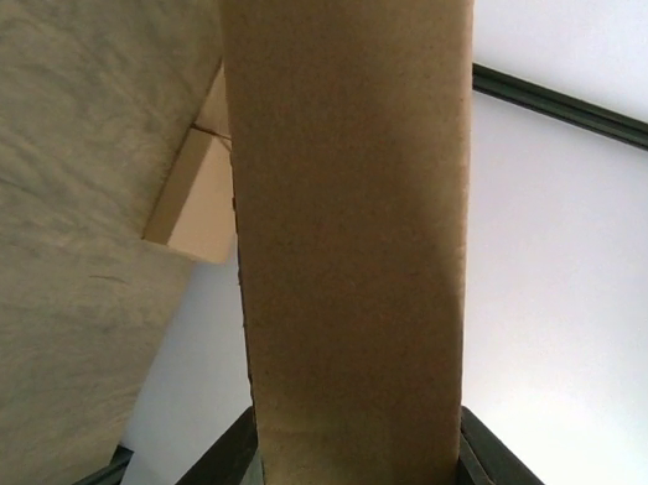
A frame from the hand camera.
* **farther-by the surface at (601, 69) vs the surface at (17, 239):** 29.7cm
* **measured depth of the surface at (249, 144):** 6.5cm
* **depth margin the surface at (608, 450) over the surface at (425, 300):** 60.6cm
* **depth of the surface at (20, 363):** 41.5cm
